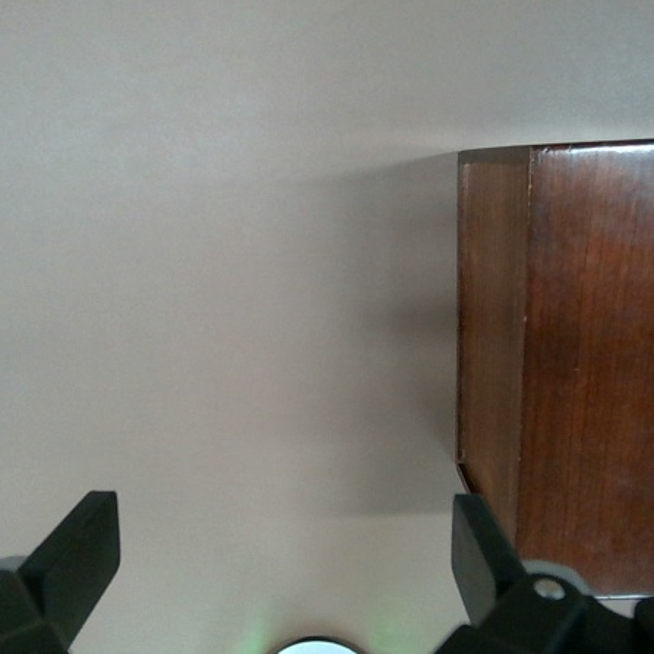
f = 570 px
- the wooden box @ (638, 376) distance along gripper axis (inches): 9
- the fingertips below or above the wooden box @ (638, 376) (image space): below
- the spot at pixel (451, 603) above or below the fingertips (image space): below
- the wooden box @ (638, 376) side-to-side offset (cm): right 23
